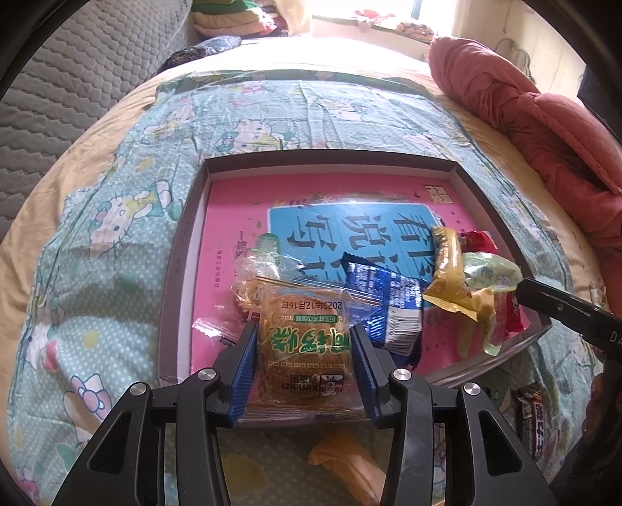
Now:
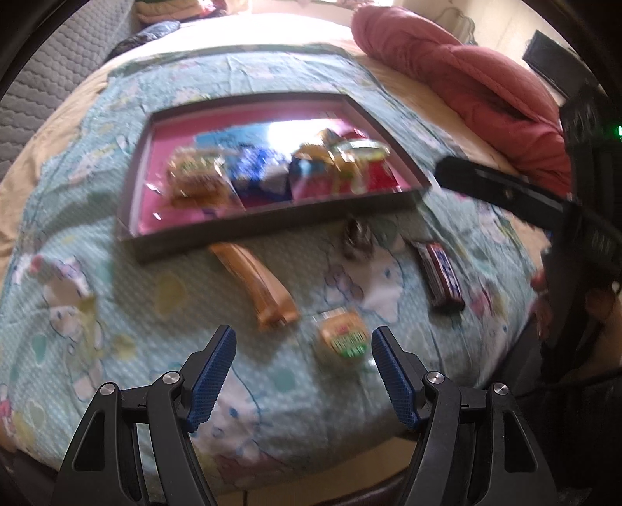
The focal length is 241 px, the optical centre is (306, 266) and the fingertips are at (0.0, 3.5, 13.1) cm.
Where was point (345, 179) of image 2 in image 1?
[476, 328]
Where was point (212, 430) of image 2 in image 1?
out of view
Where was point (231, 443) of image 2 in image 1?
out of view
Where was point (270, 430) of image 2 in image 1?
out of view
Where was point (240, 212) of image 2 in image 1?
[358, 418]
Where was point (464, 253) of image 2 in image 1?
[556, 397]
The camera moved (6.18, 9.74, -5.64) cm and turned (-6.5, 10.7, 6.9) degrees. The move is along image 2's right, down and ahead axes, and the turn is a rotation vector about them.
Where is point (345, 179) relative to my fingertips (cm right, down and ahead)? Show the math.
Match in image 1: (476, 328)
Lens distortion: too large to triangulate
Depth by eye: about 21.4 cm
Right of the camera: about 3.7 cm
Down from the camera: about -8.2 cm
Offset = (right, down, depth) - fingertips = (3.7, -8.2, 21.4) - (0.0, 3.5, 13.1) = (3.7, -11.7, 8.3) cm
Between the fingers? no
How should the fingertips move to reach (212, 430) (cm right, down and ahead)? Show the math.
Match in image 1: out of view, so can't triangulate
Depth by eye: about 11.9 cm
Right of the camera: about -6.0 cm
Down from the camera: about 10.5 cm
Offset = (right, down, depth) - fingertips = (-6.0, 10.5, 11.9) - (0.0, 3.5, 13.1) = (-6.0, 7.0, -1.2) cm
Between the fingers? no
